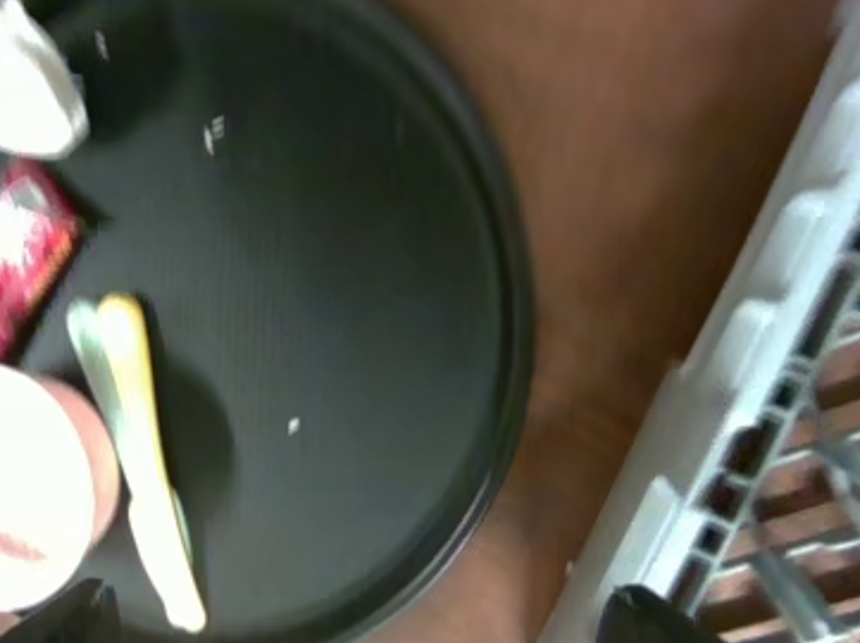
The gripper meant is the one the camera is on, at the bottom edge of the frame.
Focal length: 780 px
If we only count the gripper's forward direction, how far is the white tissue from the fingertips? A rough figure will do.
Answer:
Around 31 centimeters forward.
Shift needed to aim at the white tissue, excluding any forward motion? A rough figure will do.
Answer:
The offset is 17 centimeters to the left and 3 centimeters up.
